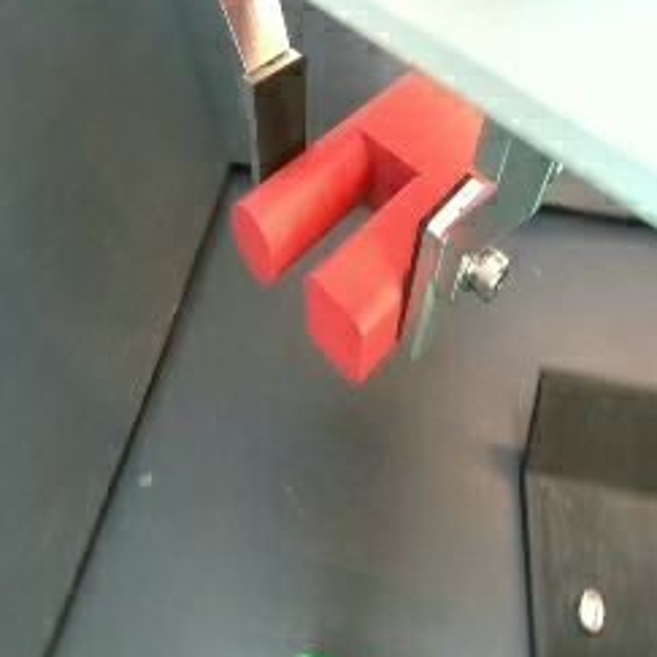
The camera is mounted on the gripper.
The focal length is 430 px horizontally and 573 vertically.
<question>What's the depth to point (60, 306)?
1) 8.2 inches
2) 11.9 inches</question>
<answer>1</answer>
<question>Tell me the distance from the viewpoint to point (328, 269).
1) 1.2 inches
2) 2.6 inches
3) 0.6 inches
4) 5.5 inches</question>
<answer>4</answer>
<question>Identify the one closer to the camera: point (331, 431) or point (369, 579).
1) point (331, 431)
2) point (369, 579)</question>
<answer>2</answer>
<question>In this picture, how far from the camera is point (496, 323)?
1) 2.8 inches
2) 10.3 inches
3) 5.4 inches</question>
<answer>2</answer>
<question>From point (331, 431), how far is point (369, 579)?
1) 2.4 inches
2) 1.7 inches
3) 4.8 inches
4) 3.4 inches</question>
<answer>1</answer>
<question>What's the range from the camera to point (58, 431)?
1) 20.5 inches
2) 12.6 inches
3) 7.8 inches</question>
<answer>3</answer>
